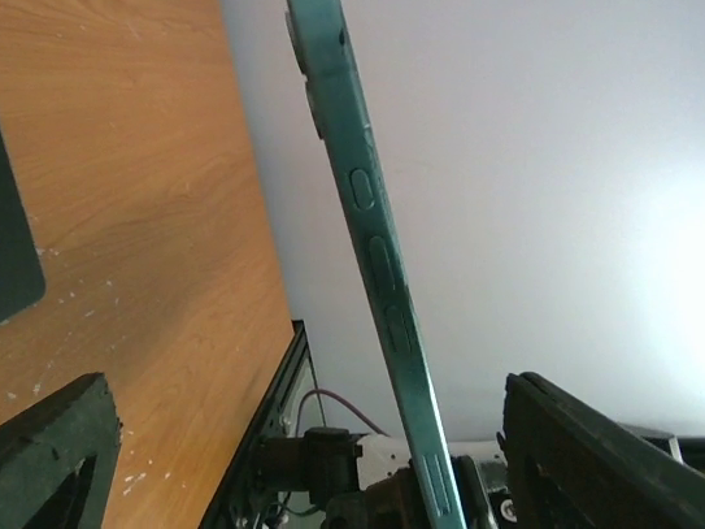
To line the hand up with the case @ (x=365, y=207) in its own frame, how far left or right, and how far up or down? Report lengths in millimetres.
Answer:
Right 9 millimetres, up 38 millimetres.
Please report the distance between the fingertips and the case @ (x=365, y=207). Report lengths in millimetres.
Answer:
About 39 millimetres.
